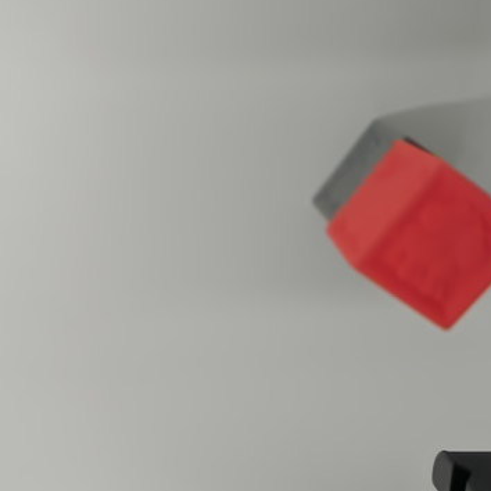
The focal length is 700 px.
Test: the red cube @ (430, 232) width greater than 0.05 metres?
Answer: Yes
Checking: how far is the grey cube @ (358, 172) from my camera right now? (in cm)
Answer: Roughly 36.5 centimetres
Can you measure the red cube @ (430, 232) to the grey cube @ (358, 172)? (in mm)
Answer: Roughly 81 millimetres
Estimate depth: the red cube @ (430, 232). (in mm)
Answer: Roughly 293 millimetres
